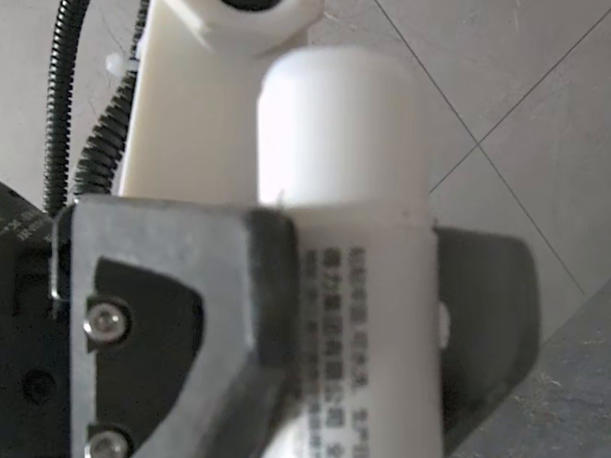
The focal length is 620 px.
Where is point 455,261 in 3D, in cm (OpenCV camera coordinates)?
(1.9, 0.4, 7.9)

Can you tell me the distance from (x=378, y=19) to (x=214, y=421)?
63.1 centimetres

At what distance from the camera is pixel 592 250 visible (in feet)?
2.32

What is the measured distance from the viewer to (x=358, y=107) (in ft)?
0.26

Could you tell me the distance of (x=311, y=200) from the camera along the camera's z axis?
0.251 ft

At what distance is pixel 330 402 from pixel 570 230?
2.307 ft

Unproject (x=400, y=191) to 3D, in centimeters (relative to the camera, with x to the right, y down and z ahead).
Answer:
(1.2, -0.4, 7.7)

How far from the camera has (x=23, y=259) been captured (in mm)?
142

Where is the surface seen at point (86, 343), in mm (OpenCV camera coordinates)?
(-39, 20, 114)

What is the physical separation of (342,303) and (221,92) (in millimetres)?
100

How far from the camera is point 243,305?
2.51 inches

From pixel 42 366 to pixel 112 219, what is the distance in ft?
0.14

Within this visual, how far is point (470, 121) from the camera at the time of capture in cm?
67.9

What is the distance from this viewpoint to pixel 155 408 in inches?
4.43

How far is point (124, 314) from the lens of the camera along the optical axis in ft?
0.38

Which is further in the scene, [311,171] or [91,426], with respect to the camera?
[91,426]

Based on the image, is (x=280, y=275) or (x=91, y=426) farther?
(x=91, y=426)

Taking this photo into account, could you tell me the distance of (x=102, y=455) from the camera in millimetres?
108

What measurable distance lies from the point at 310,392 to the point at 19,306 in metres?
0.09

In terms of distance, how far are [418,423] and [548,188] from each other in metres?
0.68
